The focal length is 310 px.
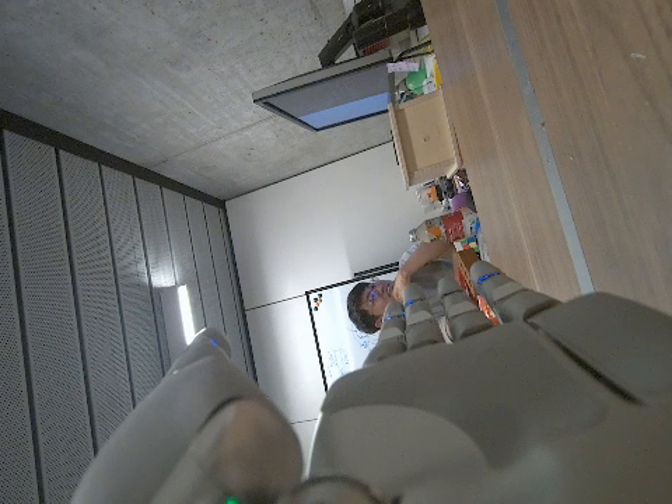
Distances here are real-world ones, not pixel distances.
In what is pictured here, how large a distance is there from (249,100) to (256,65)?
0.706ft

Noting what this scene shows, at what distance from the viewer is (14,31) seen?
1027mm

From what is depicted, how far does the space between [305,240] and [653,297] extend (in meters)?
2.27

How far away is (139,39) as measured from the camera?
1151 mm

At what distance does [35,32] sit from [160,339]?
126.3 cm

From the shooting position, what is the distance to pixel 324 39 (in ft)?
4.39

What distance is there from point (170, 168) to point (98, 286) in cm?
81.5

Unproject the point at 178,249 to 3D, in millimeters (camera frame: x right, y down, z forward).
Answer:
(-999, -8, 1980)

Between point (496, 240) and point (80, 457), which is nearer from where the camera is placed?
point (496, 240)

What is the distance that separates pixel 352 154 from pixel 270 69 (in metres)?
1.05

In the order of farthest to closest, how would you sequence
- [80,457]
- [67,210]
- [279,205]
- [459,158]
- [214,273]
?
[279,205], [214,273], [67,210], [80,457], [459,158]

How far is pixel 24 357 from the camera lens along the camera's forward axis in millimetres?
1132

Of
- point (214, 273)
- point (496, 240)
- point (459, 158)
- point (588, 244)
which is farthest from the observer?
point (214, 273)

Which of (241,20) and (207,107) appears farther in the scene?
(207,107)

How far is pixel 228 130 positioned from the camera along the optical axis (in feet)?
5.76

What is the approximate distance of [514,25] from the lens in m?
0.25

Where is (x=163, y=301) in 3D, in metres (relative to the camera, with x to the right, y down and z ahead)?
(-0.984, 0.264, 1.765)

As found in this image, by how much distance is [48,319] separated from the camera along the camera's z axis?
123.3 cm

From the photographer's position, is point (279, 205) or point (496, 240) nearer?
point (496, 240)

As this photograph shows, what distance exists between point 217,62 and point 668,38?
1493 mm

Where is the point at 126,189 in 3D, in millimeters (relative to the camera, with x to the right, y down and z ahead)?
(-1156, -312, 1742)

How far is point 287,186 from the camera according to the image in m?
2.47

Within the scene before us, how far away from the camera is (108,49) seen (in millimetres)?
1159
